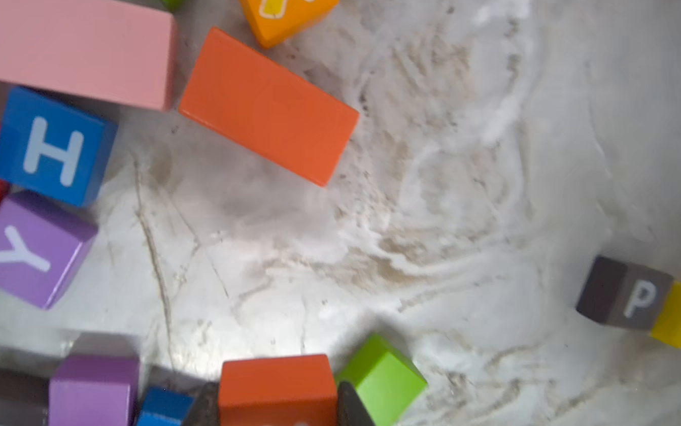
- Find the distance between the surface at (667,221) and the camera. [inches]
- 8.1 inches
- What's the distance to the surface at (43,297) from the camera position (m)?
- 0.106 metres
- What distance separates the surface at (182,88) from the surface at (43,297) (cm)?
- 8.7 centimetres
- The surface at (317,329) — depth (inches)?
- 6.3 inches
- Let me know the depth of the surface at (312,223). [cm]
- 14.8 centimetres
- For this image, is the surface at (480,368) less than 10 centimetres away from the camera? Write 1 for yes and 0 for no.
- 0
